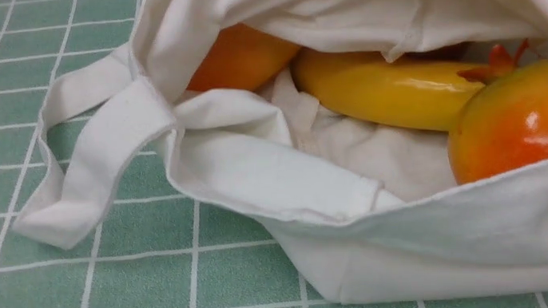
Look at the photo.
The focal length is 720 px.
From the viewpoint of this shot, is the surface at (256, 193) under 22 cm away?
no

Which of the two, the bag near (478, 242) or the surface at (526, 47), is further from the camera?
the surface at (526, 47)

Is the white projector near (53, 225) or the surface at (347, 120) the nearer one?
not found

